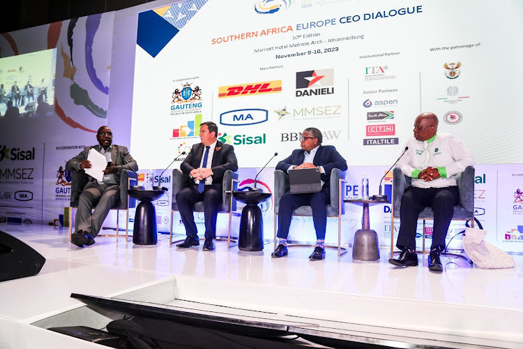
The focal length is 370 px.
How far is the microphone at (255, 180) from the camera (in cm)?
329.5
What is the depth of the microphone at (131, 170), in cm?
388.2
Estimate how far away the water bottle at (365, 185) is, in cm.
390.8
